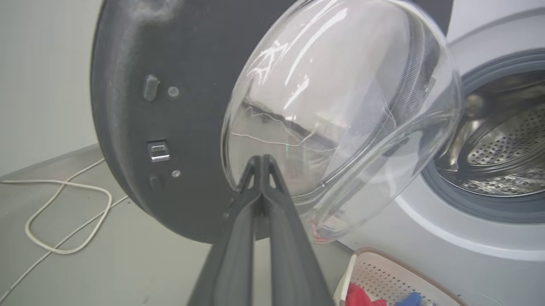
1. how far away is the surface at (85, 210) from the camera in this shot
621 mm
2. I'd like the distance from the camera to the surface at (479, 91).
371 mm
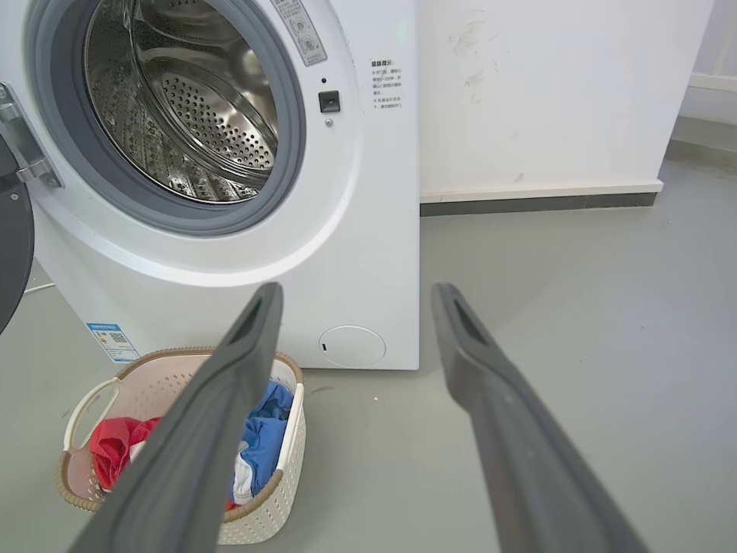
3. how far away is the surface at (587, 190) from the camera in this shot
1069 mm
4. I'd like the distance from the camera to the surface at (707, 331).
735 mm
